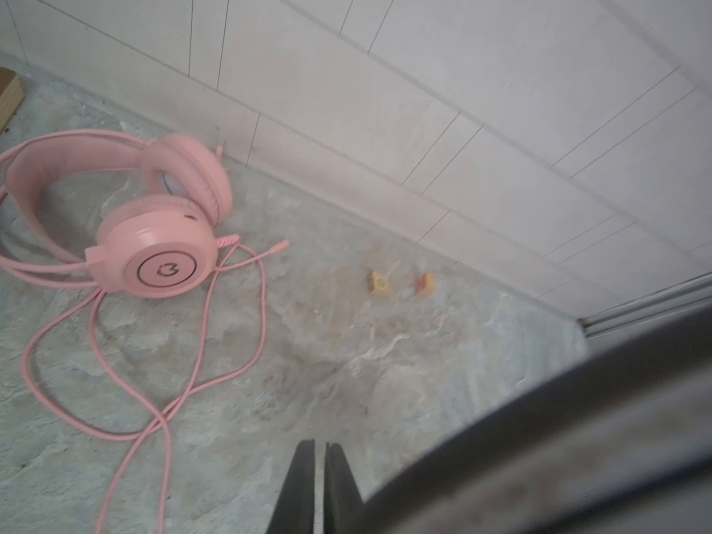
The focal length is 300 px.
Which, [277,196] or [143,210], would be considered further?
[277,196]

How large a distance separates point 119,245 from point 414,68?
0.362 metres

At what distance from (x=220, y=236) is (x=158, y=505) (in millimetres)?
268

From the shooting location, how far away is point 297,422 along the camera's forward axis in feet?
1.013

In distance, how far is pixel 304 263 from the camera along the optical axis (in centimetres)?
41.4

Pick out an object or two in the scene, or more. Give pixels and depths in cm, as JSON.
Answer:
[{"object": "pink plastic over-ear headphones", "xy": [160, 263], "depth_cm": 25.2}]

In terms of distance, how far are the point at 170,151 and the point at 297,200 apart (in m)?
0.207

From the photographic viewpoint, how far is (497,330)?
1.832 ft

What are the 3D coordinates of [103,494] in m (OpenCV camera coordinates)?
(-0.201, 0.170, 0.203)

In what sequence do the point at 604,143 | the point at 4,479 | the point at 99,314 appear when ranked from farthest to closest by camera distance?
the point at 604,143 → the point at 99,314 → the point at 4,479

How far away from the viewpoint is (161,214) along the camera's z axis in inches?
9.36

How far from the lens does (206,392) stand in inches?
10.87

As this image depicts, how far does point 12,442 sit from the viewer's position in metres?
0.189

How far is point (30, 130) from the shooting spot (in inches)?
12.16

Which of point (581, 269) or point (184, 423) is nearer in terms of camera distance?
point (184, 423)

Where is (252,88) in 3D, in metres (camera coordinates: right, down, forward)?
(-0.140, -0.219, 0.391)

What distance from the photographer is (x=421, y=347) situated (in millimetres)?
449

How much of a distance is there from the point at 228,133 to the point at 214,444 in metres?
0.391
